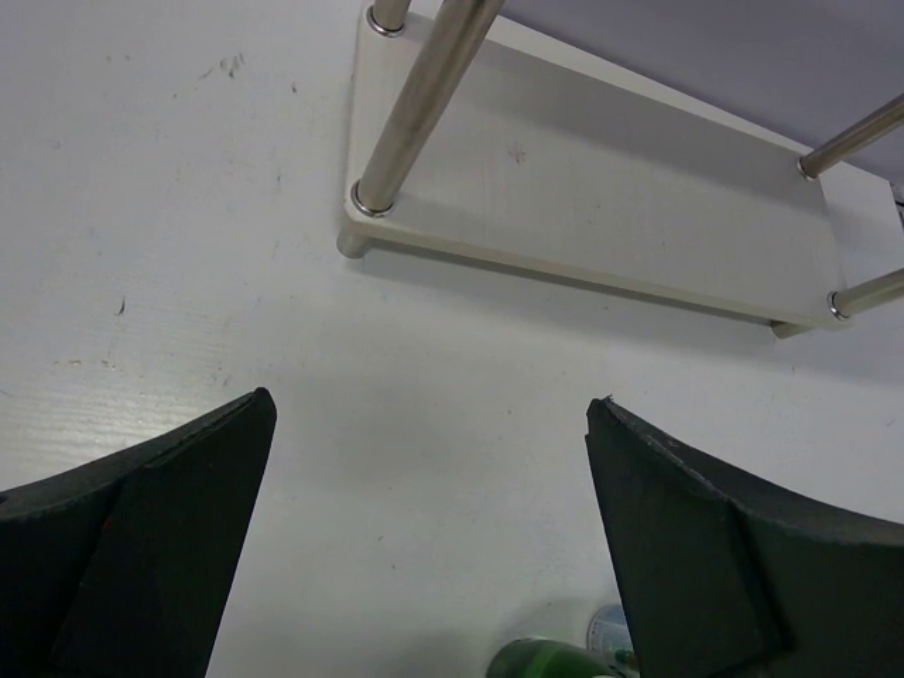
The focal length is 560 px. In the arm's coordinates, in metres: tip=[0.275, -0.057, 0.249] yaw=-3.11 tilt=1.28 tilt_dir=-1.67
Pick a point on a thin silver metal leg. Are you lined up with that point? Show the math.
Thin silver metal leg: at (462, 21)
Spot straight below the gripper: (297, 494)
Gap right in the picture: about 0.015 m
Gap up in the picture: about 0.172 m
Picture right, in the arm's axes = (cos(yaw), sin(yaw)) = (cos(-3.11), sin(-3.11)) = (-1.000, -0.032)
Picture up, in the arm's axes = (-sin(yaw), cos(yaw)) = (0.032, -1.000)
Move = gap right * picture right + gap up * picture up = 0.015 * (-1.000, -0.032) + 0.172 * (0.032, -1.000) = (-0.009, -0.172) m
Target = tip + move = (0.275, -0.057) + (-0.009, -0.172) = (0.266, -0.229) m
Length of the move = sqrt((-0.009)^2 + (-0.172)^2) = 0.172 m
Lined up (within 0.02 m)? 0.172 >= 0.02, so no
